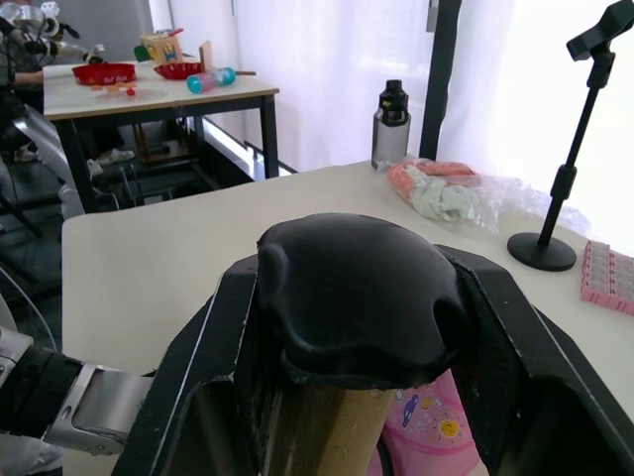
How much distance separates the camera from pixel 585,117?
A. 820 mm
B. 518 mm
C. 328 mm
B
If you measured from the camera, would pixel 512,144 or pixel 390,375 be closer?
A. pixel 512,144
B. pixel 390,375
B
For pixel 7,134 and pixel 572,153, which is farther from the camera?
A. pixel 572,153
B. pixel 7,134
B
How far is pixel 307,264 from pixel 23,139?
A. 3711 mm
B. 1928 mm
B
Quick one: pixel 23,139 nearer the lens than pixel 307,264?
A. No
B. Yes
A
